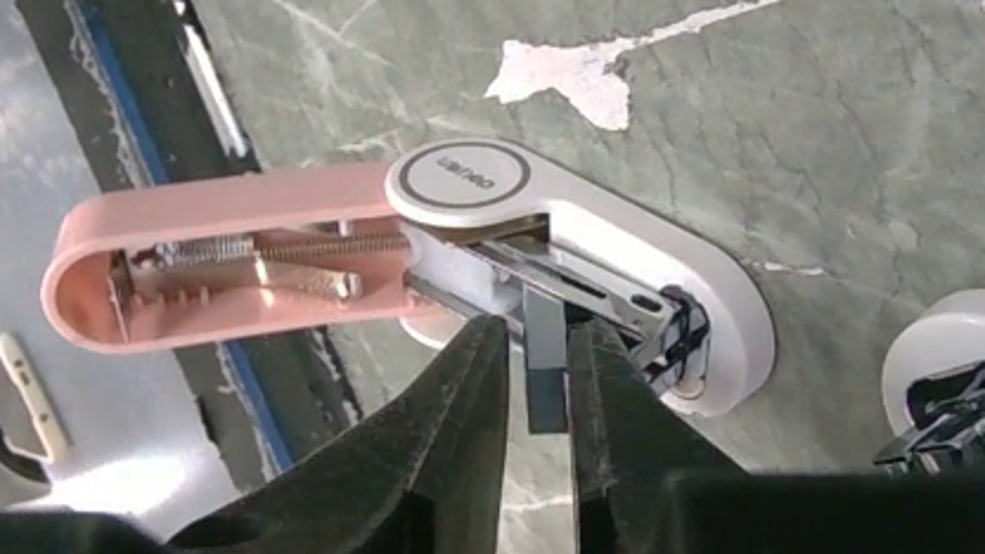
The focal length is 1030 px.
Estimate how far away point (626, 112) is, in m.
0.15
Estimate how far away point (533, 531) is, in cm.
22.6
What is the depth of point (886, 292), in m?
0.13
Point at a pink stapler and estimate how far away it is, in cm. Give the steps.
Location: (439, 237)
Opposite edges: (79, 206), (774, 331)
Apparent size = sqrt((774 - 79)^2 + (331 - 206)^2) = 706 px
Physical size ≈ 10.9 cm
Distance = focal length * physical size / apparent size = 1030 * 10.9 / 706 = 15.9 cm
